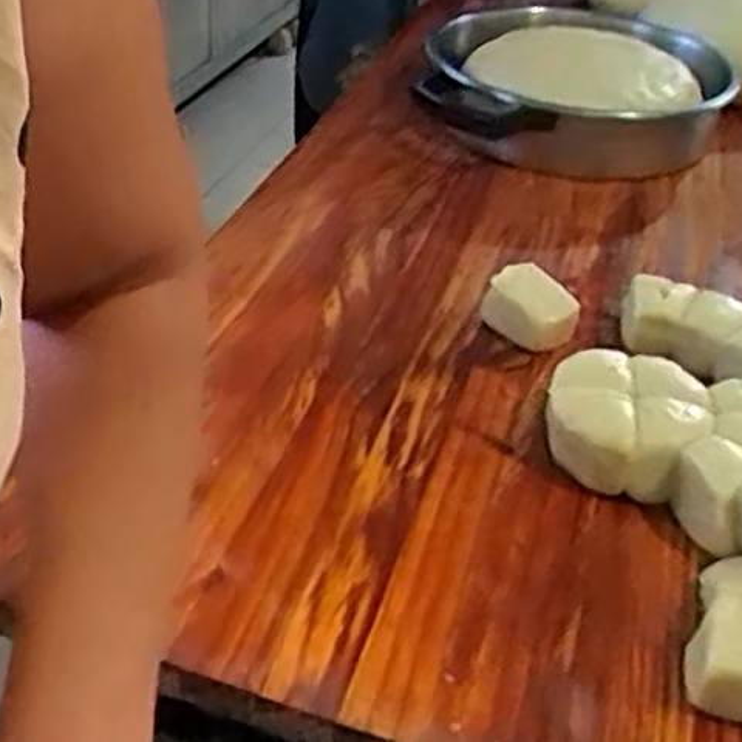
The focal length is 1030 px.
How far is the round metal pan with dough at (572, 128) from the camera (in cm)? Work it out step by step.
Edges: (424, 42), (731, 103)
Real size ≈ 34.0 cm
Size in the image = √((731 − 424)² + (103 − 42)²) = 313 px
Distance from the camera = focal length × real size / size in the image = 1030 × 34.0 / 313 = 111.9 cm
